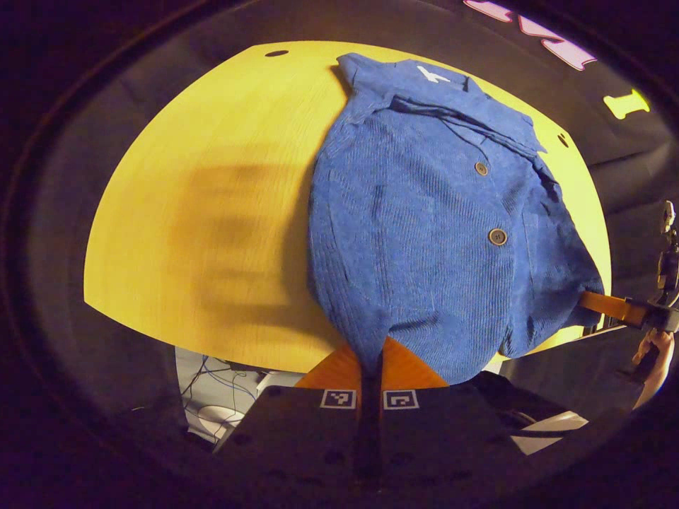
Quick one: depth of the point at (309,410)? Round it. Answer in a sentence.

As far as I can tell, the point at (309,410) is 6 cm from the camera.

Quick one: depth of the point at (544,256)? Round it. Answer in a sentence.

As far as I can tell, the point at (544,256) is 21 cm from the camera.

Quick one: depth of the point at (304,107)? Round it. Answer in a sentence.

As far as I can tell, the point at (304,107) is 21 cm from the camera.

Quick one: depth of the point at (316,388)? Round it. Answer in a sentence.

As far as I can tell, the point at (316,388) is 8 cm from the camera.

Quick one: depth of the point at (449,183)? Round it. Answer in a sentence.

As far as I can tell, the point at (449,183) is 20 cm from the camera.

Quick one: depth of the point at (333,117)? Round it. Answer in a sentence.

As far as I can tell, the point at (333,117) is 21 cm from the camera.

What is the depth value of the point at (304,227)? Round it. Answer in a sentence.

The range from the camera to the point at (304,227) is 20 cm.

